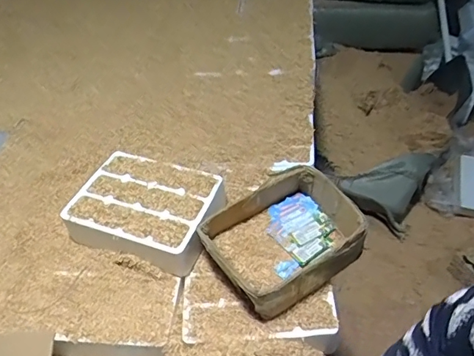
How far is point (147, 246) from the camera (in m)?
0.781
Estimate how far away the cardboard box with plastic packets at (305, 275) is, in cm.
74.3
